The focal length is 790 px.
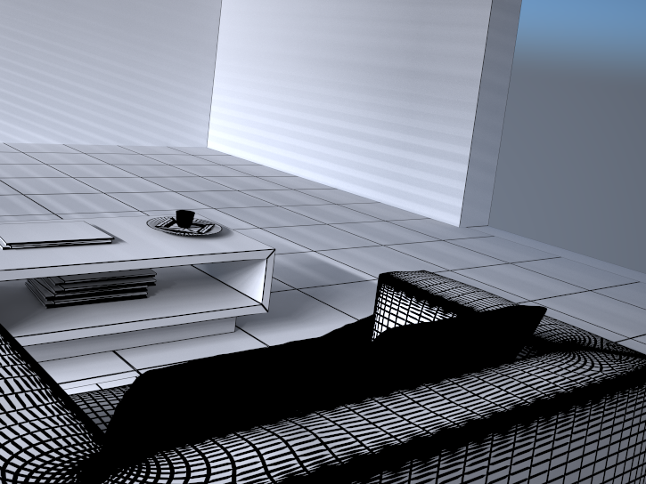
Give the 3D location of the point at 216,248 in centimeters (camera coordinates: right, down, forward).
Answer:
(-44, 2, 323)

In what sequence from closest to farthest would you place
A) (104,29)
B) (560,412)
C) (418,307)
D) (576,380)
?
1. (560,412)
2. (576,380)
3. (418,307)
4. (104,29)

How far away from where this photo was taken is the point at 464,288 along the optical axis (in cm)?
248

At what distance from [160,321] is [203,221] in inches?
24.9

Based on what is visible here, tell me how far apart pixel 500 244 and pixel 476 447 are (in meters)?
4.44

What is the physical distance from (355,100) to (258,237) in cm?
247

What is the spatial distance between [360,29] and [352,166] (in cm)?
126

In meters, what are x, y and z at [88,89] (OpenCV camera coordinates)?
(-2.45, -1.59, 8.07)

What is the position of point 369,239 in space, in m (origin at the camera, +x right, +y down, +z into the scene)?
(0.32, -0.02, 5.48)

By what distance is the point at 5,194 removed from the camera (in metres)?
5.48

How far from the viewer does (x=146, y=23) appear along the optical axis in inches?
326

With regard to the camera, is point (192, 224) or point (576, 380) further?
point (192, 224)

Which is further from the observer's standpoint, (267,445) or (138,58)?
(138,58)

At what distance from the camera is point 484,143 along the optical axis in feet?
20.5

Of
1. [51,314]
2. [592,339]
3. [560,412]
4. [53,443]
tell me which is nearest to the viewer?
[53,443]

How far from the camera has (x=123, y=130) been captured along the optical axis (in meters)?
8.45

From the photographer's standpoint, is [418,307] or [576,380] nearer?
[576,380]

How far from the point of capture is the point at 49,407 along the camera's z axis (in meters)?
1.42

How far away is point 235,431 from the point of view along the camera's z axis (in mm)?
1421

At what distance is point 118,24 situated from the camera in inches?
318

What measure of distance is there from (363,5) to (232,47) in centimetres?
217

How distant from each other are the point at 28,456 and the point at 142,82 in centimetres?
762

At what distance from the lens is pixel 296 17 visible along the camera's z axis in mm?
7740
